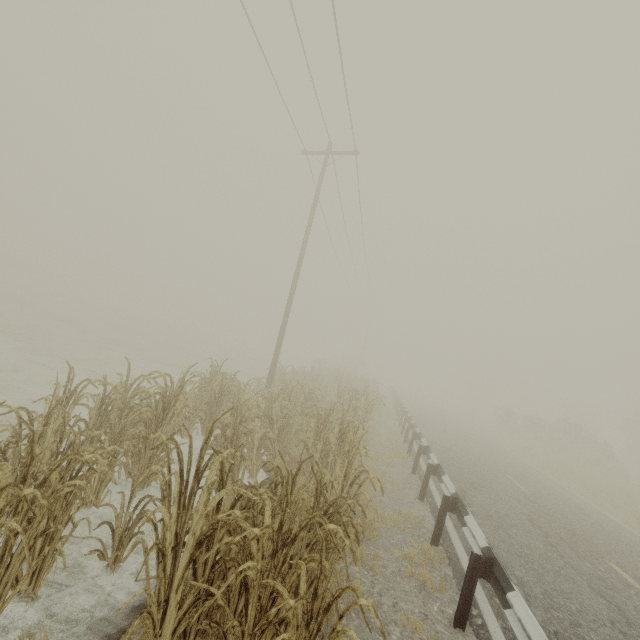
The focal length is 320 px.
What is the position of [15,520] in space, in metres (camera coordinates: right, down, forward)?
(-2.39, 1.57, 2.51)

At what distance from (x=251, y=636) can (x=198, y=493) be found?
4228mm

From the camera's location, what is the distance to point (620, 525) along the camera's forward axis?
35.9ft

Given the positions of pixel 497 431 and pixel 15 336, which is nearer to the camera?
pixel 15 336

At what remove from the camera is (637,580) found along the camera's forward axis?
6520 mm

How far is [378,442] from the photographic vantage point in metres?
12.6

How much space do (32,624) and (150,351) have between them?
18173mm

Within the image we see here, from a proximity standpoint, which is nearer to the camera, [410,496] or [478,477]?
[410,496]

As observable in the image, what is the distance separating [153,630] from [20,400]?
7731 millimetres

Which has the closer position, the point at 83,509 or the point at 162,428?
the point at 83,509

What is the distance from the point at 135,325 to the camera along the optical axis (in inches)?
1264

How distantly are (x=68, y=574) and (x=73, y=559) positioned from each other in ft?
0.77

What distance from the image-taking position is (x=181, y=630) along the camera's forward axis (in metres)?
2.62

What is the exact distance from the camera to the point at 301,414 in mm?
9367

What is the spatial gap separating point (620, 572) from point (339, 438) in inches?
258

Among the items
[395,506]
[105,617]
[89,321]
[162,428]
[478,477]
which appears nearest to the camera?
[105,617]

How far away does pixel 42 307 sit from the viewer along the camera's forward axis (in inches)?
981

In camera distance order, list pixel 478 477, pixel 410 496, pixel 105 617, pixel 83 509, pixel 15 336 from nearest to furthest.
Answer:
pixel 105 617
pixel 83 509
pixel 410 496
pixel 478 477
pixel 15 336

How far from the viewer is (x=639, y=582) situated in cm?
645

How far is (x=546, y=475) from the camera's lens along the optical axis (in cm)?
1628

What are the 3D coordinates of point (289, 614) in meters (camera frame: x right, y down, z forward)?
(-0.21, 2.05, 2.22)
